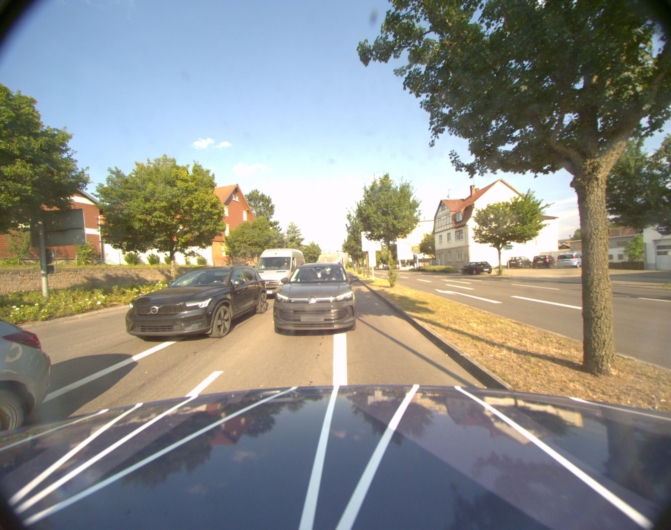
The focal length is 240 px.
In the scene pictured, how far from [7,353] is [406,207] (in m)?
12.6

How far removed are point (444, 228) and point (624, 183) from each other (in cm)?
2847

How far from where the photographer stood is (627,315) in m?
6.63

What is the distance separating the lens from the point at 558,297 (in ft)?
32.8

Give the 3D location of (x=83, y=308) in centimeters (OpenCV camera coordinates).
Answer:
(-915, 147, 851)

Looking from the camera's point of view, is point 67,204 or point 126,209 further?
point 126,209

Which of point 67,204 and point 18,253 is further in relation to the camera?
point 18,253

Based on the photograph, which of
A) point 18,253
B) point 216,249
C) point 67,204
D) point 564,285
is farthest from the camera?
point 216,249

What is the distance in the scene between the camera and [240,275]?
22.6 ft

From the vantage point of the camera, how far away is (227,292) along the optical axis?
5.83 meters

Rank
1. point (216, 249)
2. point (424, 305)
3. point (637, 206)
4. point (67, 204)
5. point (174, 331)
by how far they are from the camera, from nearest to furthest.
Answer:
1. point (174, 331)
2. point (424, 305)
3. point (67, 204)
4. point (637, 206)
5. point (216, 249)

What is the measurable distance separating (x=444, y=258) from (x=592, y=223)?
41460 millimetres

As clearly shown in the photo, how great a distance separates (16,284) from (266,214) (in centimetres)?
3263

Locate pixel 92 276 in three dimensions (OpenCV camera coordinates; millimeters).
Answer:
(-18025, 659, 17352)

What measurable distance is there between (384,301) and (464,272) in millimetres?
22622

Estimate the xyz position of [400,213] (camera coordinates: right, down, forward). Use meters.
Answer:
(3.21, -2.72, 11.82)

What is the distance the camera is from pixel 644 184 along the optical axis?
38.8 ft

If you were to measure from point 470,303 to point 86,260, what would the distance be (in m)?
27.4

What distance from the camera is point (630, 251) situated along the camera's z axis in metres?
32.0

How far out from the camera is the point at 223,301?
542 cm

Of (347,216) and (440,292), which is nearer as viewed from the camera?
(440,292)

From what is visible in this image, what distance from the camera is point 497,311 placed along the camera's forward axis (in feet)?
24.9

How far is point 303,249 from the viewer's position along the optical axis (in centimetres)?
4963
